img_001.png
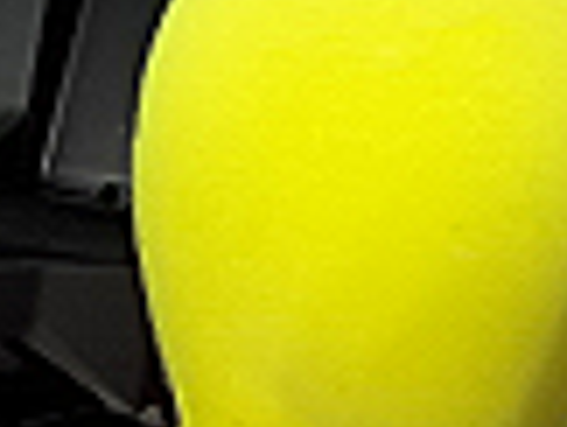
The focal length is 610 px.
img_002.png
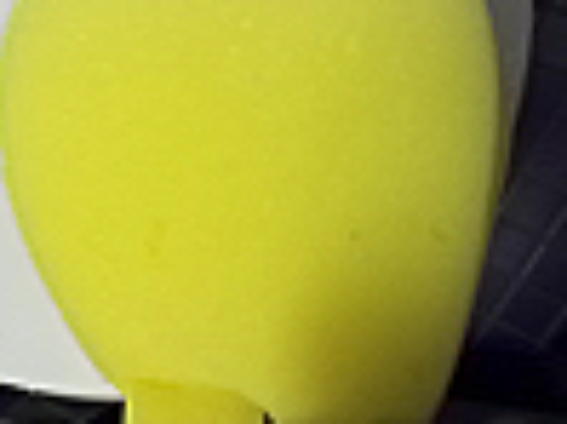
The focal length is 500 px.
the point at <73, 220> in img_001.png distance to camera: 37.1 cm
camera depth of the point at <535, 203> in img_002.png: 56.6 cm
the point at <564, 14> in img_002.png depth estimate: 52.4 cm
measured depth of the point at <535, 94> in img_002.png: 54.8 cm
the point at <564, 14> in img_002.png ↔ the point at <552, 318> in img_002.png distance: 31.9 cm
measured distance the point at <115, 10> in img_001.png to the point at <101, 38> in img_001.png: 2.5 cm
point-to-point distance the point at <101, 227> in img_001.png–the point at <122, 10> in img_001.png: 21.5 cm
